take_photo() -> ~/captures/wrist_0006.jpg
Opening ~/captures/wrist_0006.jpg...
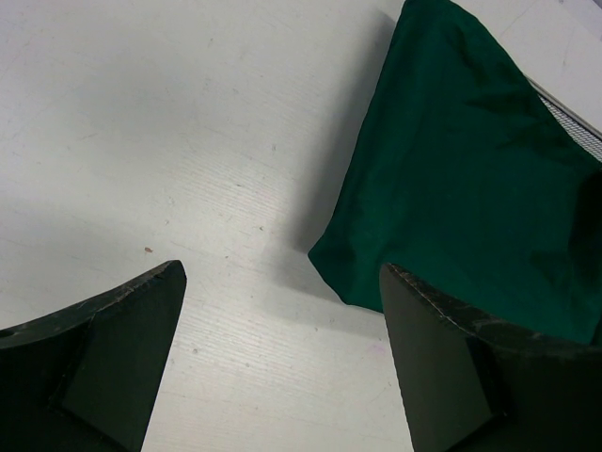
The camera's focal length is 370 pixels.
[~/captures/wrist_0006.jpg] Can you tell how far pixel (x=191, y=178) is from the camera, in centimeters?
34.0 cm
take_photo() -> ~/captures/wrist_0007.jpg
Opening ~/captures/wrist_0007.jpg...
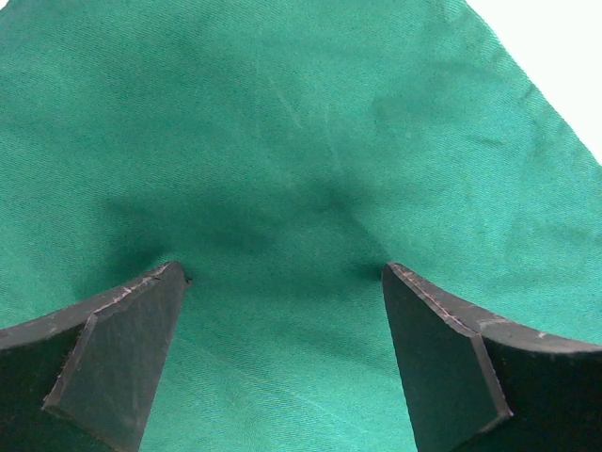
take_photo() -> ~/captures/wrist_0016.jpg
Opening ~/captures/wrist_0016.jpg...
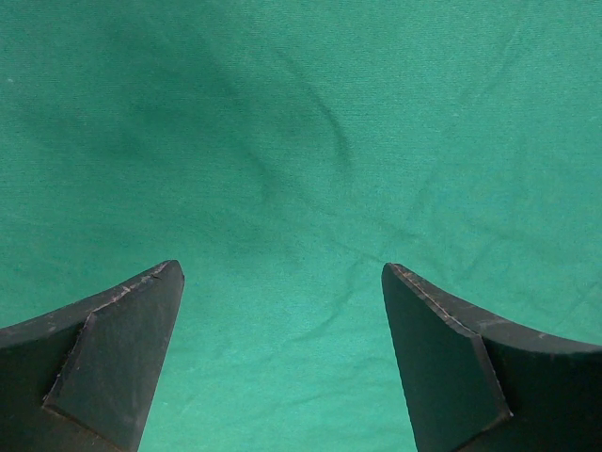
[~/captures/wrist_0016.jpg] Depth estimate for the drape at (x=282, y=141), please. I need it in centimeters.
20.1 cm
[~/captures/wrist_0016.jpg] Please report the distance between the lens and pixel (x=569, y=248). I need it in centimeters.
26.3 cm
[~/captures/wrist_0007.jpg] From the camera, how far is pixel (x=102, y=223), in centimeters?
14.8 cm
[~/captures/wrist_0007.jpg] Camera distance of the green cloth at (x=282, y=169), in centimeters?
14.9 cm
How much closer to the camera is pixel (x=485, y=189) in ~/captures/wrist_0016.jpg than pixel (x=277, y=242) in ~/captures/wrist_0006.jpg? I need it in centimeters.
13.8 cm
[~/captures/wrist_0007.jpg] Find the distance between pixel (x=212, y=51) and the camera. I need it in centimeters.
13.9 cm
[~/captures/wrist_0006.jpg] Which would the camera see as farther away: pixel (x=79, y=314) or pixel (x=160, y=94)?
pixel (x=160, y=94)
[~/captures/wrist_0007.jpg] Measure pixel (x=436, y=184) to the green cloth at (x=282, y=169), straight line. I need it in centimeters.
6.5 cm
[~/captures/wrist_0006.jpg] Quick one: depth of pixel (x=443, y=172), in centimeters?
37.5 cm
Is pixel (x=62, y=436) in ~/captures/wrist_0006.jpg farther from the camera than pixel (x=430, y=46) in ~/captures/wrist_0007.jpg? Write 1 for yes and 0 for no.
0
